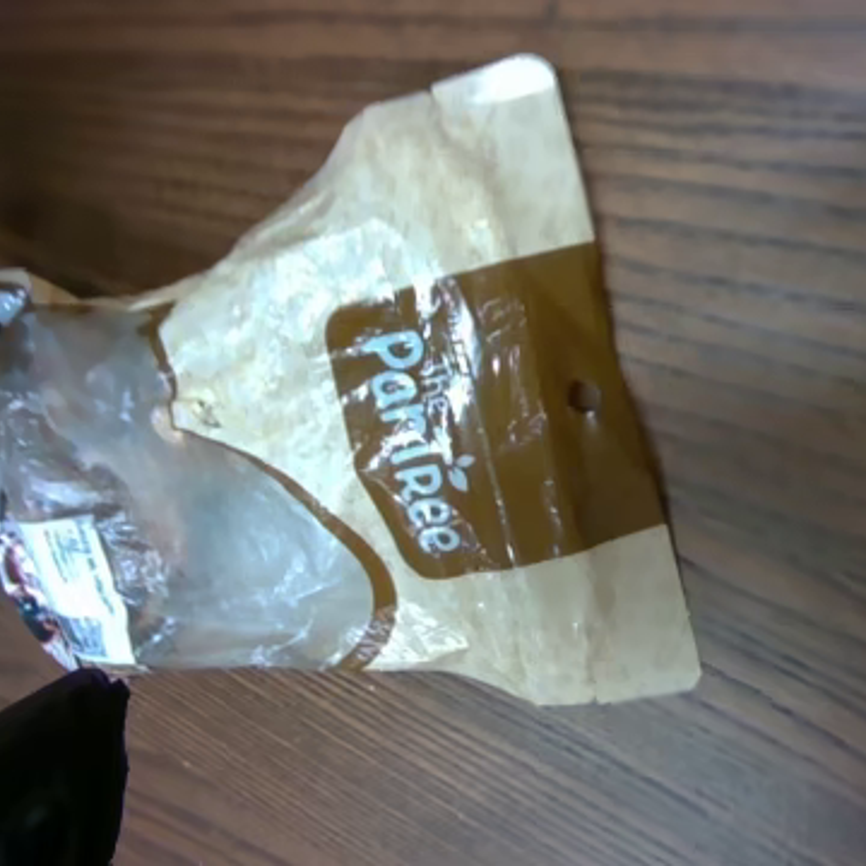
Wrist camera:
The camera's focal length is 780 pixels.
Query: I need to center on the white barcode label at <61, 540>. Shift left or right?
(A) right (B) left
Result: B
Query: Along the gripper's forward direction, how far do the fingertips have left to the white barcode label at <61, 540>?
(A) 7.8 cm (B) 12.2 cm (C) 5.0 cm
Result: B
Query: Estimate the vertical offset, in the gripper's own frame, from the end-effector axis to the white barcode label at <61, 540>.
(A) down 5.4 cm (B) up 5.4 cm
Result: A
